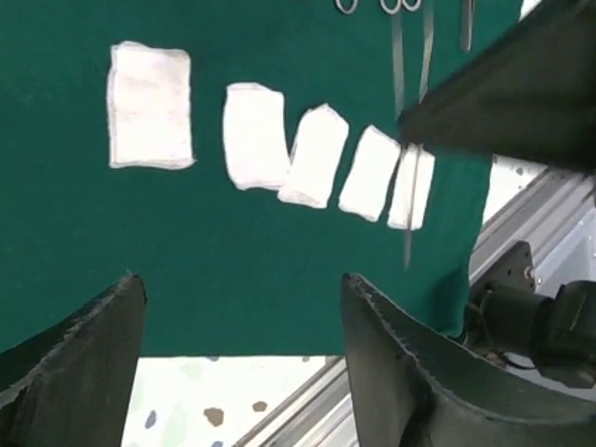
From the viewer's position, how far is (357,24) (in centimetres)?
40.9

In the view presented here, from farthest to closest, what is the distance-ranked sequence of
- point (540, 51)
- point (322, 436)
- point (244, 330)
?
point (322, 436) → point (244, 330) → point (540, 51)

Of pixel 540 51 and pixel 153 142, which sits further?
pixel 153 142

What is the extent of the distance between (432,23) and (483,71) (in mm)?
289

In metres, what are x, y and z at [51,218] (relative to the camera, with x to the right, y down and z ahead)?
(-0.127, -0.003, 0.279)

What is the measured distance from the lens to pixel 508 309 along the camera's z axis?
0.541m

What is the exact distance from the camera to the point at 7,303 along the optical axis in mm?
271

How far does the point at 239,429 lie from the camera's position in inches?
15.31

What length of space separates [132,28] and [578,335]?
1.379 ft

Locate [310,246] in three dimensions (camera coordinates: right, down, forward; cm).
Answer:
(0.9, 1.7, 40.6)

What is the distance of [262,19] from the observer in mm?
350

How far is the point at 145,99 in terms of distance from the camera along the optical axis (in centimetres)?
30.4

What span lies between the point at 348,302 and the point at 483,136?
4.40 inches

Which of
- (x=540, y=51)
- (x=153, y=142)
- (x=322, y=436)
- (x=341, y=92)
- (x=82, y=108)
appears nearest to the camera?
(x=540, y=51)

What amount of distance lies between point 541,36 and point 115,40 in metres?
0.210

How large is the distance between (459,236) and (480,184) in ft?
0.195

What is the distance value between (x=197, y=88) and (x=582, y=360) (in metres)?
0.380

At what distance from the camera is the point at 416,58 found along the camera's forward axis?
18.14 inches

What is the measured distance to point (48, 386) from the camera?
8.0cm

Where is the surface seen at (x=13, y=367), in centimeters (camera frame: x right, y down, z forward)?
(-4.5, 2.2, 8.5)

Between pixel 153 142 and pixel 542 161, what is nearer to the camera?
pixel 542 161

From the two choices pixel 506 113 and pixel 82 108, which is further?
pixel 82 108

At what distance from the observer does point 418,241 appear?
495 mm
